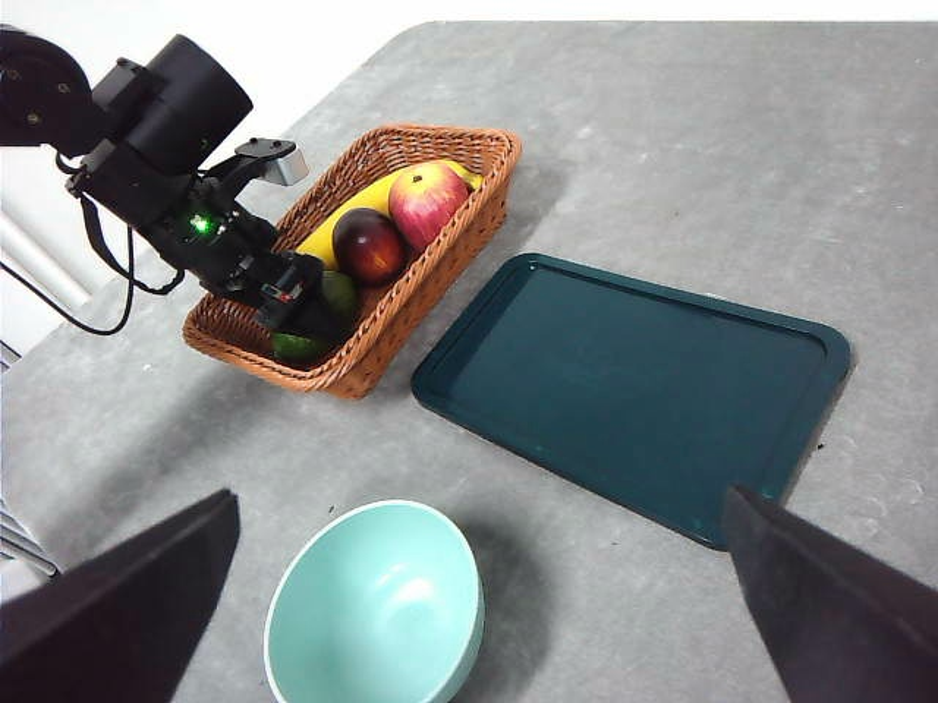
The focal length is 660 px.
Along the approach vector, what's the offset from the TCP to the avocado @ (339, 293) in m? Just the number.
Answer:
0.400
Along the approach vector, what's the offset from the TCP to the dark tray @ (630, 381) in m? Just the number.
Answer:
0.299
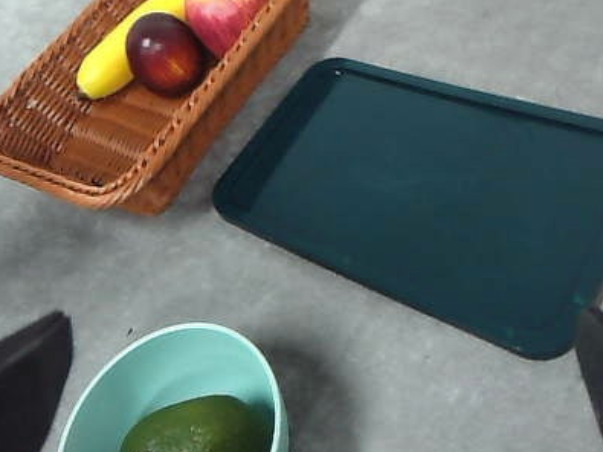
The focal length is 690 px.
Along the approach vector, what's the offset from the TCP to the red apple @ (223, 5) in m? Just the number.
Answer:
0.437
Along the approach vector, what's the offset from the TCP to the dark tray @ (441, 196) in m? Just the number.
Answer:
0.297
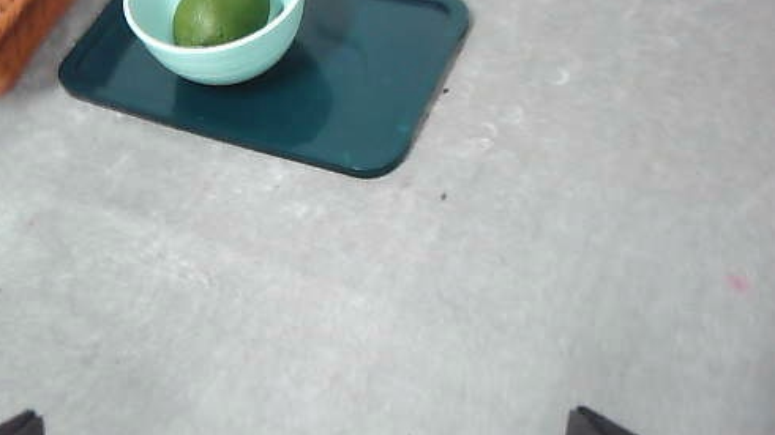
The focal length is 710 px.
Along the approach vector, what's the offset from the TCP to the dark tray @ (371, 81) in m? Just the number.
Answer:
0.383
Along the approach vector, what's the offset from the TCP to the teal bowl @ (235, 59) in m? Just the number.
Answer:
0.352
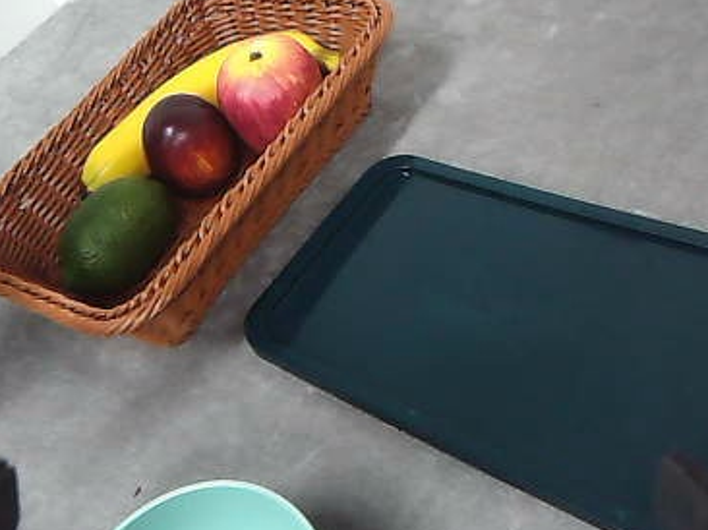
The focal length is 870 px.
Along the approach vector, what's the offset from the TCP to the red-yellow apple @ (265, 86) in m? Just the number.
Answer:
0.441
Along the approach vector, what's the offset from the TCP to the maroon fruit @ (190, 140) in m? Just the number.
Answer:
0.433
